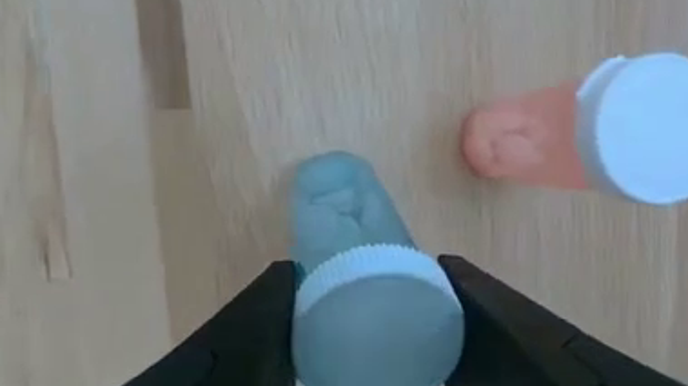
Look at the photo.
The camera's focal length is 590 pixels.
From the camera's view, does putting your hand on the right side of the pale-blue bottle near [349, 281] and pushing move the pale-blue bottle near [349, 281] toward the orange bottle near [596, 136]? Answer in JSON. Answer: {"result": "no"}
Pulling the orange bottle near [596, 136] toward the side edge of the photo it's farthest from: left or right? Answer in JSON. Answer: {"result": "left"}
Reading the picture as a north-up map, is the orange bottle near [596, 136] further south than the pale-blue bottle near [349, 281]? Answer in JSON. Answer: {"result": "no"}
